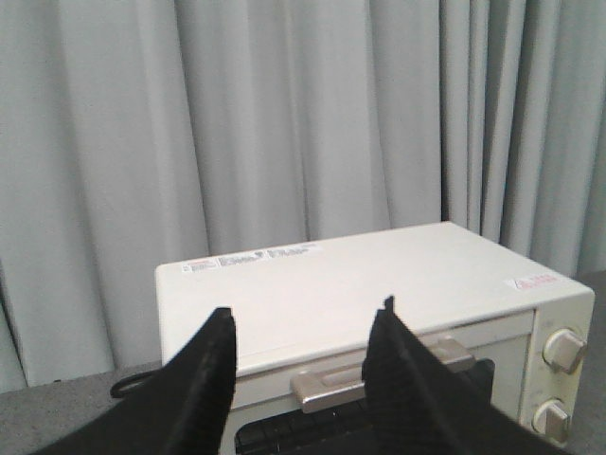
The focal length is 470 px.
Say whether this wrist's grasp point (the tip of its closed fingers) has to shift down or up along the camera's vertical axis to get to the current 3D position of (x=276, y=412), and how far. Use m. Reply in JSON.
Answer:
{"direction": "down", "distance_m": 0.109}

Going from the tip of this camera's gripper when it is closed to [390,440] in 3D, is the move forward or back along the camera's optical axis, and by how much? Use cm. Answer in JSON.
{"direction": "back", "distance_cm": 2.4}

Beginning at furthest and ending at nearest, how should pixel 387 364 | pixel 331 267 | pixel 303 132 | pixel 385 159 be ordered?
1. pixel 385 159
2. pixel 303 132
3. pixel 331 267
4. pixel 387 364

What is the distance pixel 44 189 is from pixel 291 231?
1.045 ft

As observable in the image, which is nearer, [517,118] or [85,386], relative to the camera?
[85,386]

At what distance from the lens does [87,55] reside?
54.4 cm

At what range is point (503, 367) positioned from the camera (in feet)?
1.27

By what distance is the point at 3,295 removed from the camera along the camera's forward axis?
0.58 meters

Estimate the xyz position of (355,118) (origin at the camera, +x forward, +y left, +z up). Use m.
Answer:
(0.632, -0.070, 0.121)

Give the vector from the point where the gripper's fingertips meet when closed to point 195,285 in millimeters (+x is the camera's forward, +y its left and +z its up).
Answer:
(302, 96, -36)

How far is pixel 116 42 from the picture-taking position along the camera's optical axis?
54.7 cm

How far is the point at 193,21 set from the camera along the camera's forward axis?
0.57 m

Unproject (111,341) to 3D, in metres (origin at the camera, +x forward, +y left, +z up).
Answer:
(0.649, 0.265, -0.183)

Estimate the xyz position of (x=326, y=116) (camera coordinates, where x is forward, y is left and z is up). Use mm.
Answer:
(638, -31, 126)

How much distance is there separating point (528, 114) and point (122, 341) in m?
0.72

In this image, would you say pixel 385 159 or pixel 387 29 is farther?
pixel 385 159

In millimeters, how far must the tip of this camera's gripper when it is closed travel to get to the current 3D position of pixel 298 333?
232

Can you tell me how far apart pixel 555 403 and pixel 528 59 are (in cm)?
55.5

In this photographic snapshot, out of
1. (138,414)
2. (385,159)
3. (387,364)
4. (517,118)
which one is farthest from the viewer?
(517,118)

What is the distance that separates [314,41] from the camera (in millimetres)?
610

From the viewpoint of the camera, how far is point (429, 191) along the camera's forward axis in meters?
0.76

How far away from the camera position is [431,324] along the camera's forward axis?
348mm

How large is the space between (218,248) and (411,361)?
59.5 centimetres

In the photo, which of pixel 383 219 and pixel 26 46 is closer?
pixel 26 46

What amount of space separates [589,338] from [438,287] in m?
0.40

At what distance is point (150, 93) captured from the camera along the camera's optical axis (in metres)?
0.56

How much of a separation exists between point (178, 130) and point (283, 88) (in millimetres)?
156
